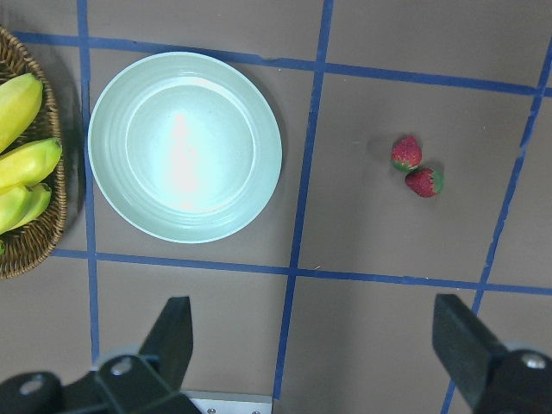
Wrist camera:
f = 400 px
### Looking at this photo, what's the depth of the spot at (x=275, y=152), in centimeters? Answer in JSON.
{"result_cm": 42.2}

### How far is the spot at (x=353, y=374) from where the picture was taken, in centimeters? Answer in JSON.
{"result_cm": 53.9}

### The spot at (x=244, y=81) or the spot at (x=162, y=274), farther from camera? Answer in JSON.
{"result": "spot at (x=162, y=274)"}

### Do you think the spot at (x=41, y=381) or the spot at (x=313, y=386) is closer to the camera? Answer in JSON.
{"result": "spot at (x=41, y=381)"}

